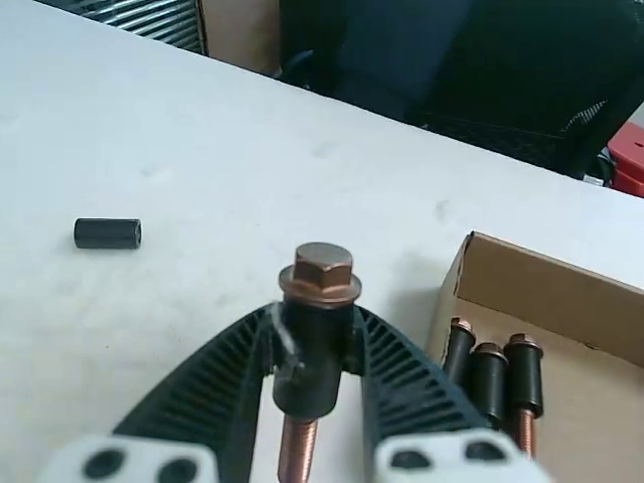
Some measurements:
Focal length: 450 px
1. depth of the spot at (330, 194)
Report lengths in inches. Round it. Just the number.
15
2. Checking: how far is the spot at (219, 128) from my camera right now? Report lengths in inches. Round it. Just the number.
17
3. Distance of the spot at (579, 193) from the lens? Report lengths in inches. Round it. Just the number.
18
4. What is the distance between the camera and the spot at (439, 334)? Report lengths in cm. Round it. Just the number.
25
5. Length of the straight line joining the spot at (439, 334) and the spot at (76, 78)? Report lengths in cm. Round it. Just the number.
44
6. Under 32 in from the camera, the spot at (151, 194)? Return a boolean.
true
